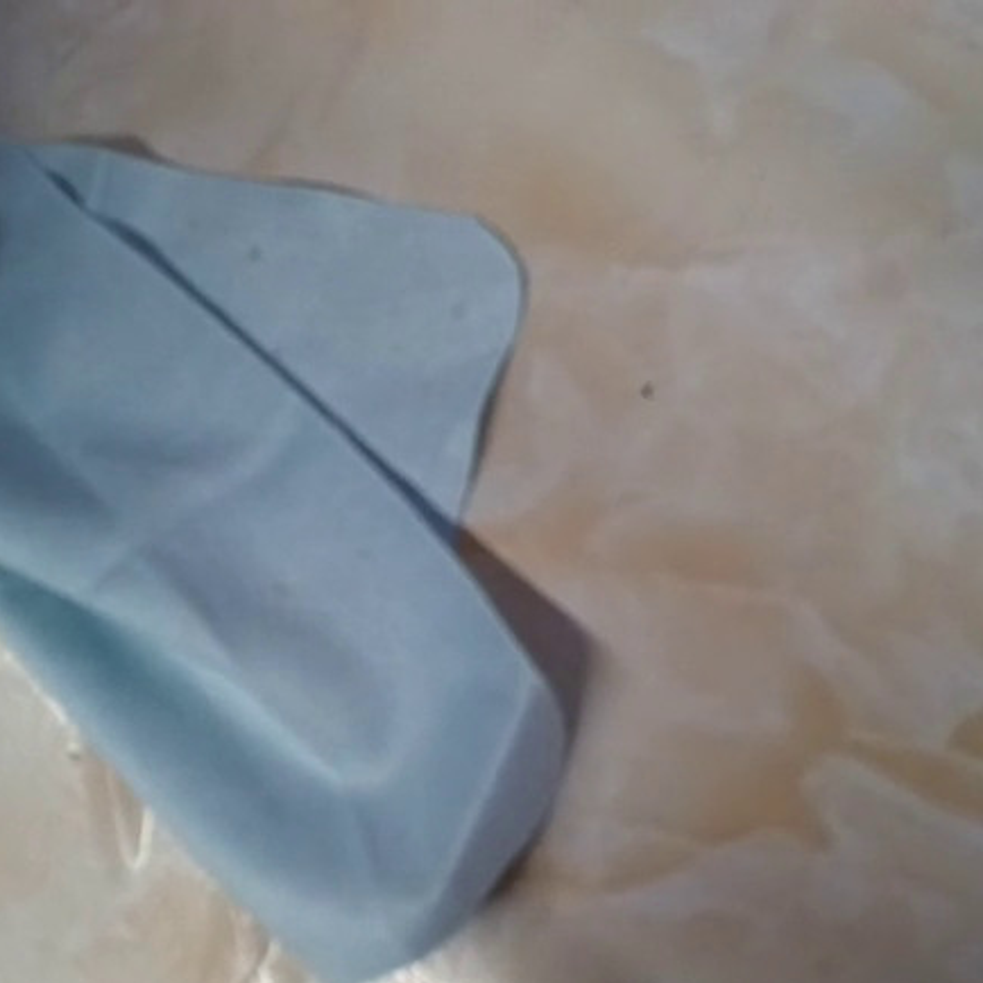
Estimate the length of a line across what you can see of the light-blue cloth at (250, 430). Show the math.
Physical size ≈ 7.9 cm
Edge pixels: (28, 662), (453, 220)
Size in pixels = √((453 - 28)² + (662 - 220)²) = 613 px
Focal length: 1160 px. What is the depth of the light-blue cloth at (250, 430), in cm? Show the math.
Distance = focal length × physical size / size in pixels = 1160 × 7.9 / 613 = 14.9 cm
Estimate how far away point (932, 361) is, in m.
0.12
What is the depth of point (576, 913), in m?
0.13
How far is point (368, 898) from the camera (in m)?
0.12
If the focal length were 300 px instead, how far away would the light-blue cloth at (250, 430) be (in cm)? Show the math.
Distance = focal length × physical size / size in pixels = 300 × 7.9 / 613 = 3.9 cm
